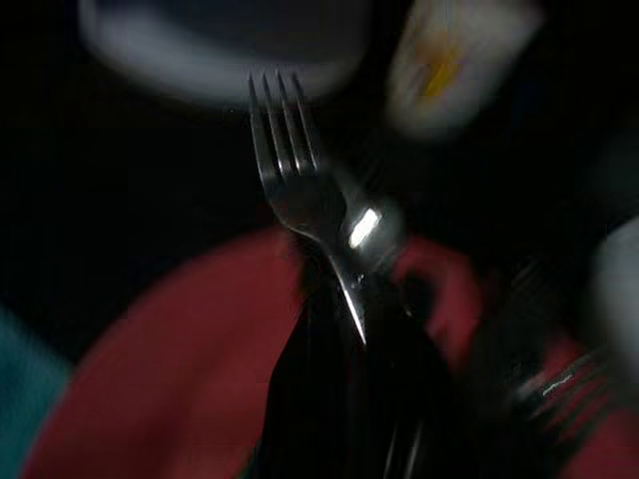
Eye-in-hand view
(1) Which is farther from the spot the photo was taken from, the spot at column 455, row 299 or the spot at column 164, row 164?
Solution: Probably the spot at column 164, row 164.
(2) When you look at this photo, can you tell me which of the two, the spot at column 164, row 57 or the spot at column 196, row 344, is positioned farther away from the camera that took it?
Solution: The spot at column 164, row 57 is the more distant one.
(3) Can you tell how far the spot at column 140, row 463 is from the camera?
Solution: Roughly 12 cm.
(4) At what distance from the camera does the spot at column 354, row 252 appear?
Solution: The spot at column 354, row 252 sits about 12 cm away.
